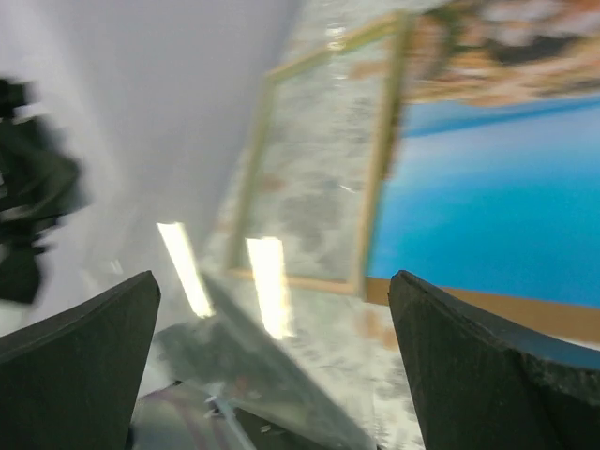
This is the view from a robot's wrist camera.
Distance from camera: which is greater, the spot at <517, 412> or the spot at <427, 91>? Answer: It would be the spot at <427, 91>.
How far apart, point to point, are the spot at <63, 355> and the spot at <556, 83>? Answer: roughly 513 mm
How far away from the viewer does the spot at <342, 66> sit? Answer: About 710 mm.
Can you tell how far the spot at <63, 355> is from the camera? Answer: The spot at <63, 355> sits about 80 mm away.
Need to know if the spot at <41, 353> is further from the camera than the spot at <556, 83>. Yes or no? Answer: No
